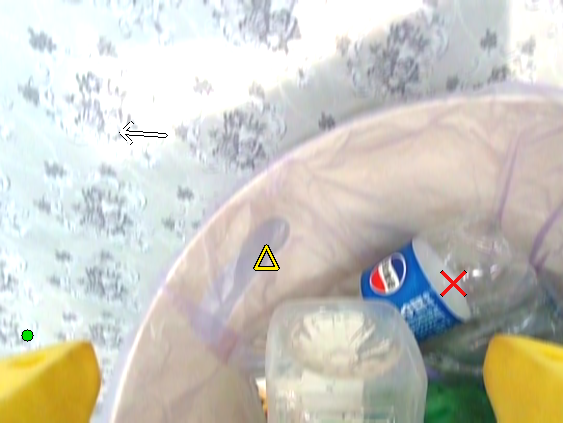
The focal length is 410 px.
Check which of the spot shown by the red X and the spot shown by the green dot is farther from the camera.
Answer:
the spot shown by the green dot
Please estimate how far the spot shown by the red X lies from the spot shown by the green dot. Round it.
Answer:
around 0.38 metres
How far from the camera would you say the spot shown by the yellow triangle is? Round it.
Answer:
around 0.26 metres
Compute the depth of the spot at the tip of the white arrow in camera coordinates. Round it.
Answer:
around 0.26 metres
